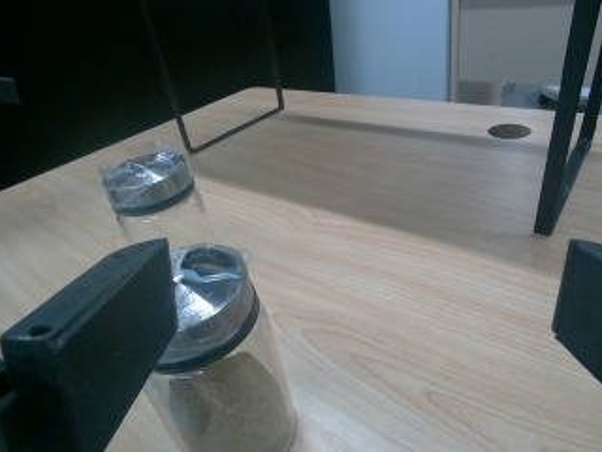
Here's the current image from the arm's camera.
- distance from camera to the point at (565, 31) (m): 1.424
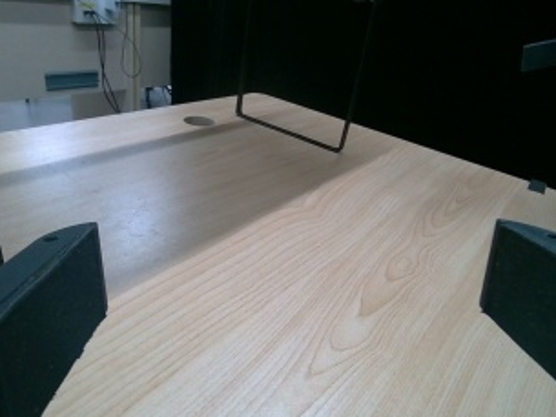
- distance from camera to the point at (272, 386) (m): 0.261
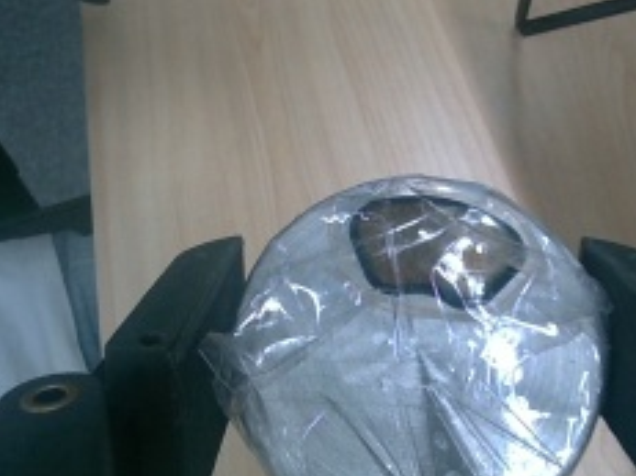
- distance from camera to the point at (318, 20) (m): 0.575
